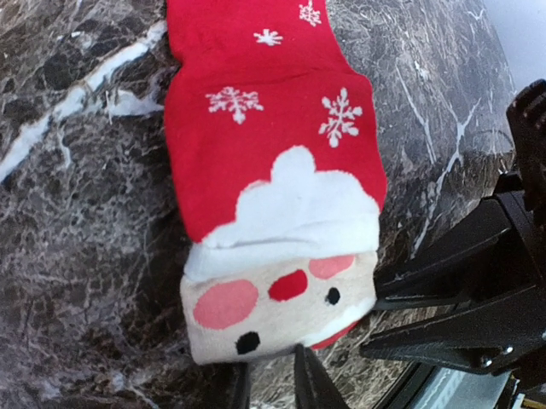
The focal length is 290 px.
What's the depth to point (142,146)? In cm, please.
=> 8.5 cm
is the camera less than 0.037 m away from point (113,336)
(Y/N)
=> N
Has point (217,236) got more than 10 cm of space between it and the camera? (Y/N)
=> N
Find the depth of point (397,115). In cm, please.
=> 15.3 cm
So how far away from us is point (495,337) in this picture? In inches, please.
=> 2.9 in
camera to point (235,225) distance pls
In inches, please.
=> 3.0 in
